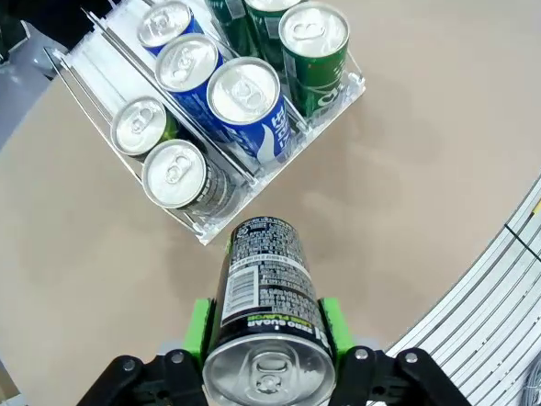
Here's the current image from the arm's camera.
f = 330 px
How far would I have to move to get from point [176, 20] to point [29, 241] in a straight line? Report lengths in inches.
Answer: The direct distance between point [176, 20] and point [29, 241] works out to 14.9 inches.
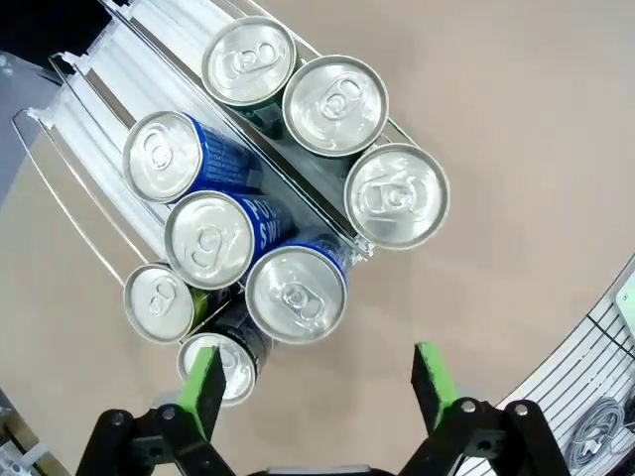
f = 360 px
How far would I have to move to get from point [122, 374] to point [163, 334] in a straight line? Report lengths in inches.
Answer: The direct distance between point [122, 374] and point [163, 334] works out to 8.7 inches.
